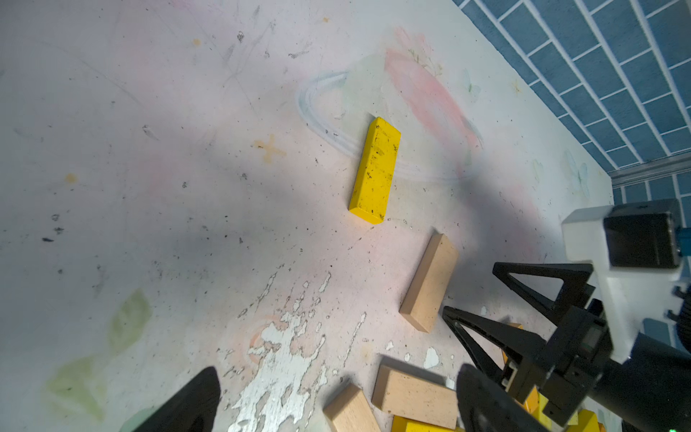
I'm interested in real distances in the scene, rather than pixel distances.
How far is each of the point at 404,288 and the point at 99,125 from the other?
0.243 m

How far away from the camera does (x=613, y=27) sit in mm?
387

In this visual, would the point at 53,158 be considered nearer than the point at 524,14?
Yes

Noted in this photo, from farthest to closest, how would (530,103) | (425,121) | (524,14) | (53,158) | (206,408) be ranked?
(530,103) → (524,14) → (425,121) → (53,158) → (206,408)

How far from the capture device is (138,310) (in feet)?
0.438

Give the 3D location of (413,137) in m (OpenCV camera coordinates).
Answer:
(0.083, -0.096, 0.266)

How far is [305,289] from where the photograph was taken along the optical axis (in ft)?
0.596

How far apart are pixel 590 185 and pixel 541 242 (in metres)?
0.320

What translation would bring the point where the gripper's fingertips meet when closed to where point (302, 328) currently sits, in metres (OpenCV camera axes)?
(-0.026, 0.016, 0.081)

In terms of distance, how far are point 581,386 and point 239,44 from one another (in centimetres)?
32.0

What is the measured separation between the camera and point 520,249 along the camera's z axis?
0.347m

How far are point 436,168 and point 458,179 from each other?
4.0 cm

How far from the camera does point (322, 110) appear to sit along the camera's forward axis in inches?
8.33

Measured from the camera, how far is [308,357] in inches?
6.92

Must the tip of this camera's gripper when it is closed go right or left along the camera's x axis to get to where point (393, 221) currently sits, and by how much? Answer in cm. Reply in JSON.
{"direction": "right", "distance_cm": 5.4}

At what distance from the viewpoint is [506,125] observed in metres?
0.385

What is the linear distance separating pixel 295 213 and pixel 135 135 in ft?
0.346

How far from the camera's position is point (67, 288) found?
12.1 centimetres

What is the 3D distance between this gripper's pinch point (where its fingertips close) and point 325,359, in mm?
95

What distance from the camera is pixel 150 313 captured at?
13.6 centimetres

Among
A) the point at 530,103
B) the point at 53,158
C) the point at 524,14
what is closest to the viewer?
the point at 53,158

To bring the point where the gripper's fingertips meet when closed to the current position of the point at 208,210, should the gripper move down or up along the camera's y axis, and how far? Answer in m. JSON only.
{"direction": "up", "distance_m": 0.063}

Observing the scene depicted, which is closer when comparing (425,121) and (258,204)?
(258,204)

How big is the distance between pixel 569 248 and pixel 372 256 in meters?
0.131

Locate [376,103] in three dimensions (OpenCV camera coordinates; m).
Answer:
(0.040, -0.122, 0.246)

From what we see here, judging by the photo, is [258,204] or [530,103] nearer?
[258,204]

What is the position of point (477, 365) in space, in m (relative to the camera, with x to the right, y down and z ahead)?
(0.125, 0.112, 0.217)
